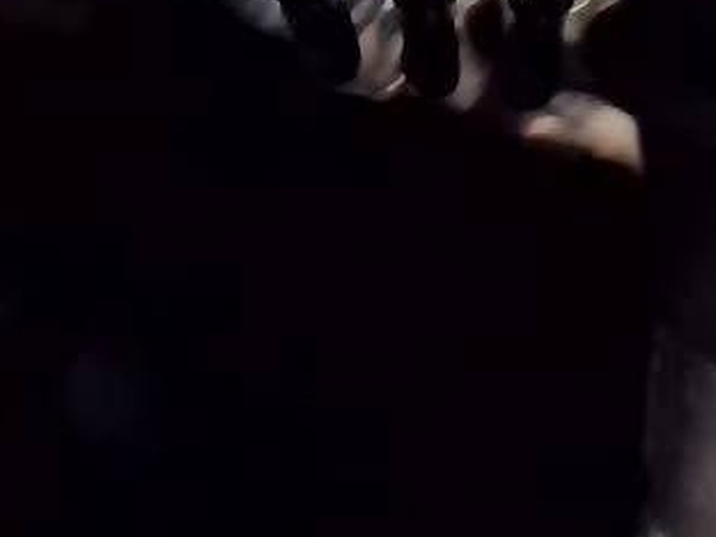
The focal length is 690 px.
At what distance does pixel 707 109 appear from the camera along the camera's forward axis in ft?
0.27

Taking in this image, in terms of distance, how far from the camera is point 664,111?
8.7 cm

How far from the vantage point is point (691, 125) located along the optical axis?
0.09 metres

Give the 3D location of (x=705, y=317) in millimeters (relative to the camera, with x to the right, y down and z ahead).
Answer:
(54, 8, 103)

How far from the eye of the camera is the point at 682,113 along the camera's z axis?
8.5 cm

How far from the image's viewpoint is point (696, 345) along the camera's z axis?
10.8cm

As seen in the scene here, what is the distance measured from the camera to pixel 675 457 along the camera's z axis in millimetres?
121

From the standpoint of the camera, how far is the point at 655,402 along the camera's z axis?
0.12 meters

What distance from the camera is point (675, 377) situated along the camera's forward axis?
0.374ft

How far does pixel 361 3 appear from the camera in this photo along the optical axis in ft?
0.50
